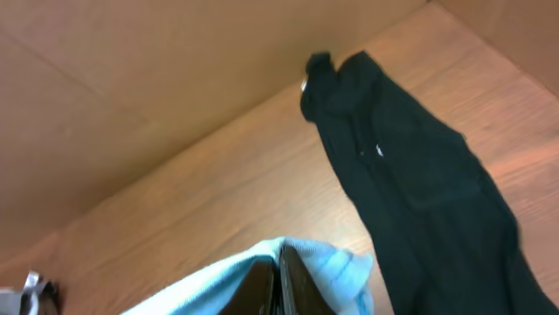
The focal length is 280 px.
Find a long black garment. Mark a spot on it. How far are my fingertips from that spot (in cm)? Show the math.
Where the fingertips would meet: at (276, 260), depth ≈ 9.5 cm
Long black garment: at (438, 217), depth ≈ 45.7 cm
Forward = object depth − fingertip depth = 45.7 − 9.5 = 36.2 cm
Right of the fingertips ≈ 26.2 cm
Down from the fingertips ≈ 6.4 cm
Straight-line distance = √(forward² + right² + down²) = √(36.2² + 26.2² + 6.4²) = 45.1 cm
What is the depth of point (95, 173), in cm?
64.1
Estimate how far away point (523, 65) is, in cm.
51.1
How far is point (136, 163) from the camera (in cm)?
67.3
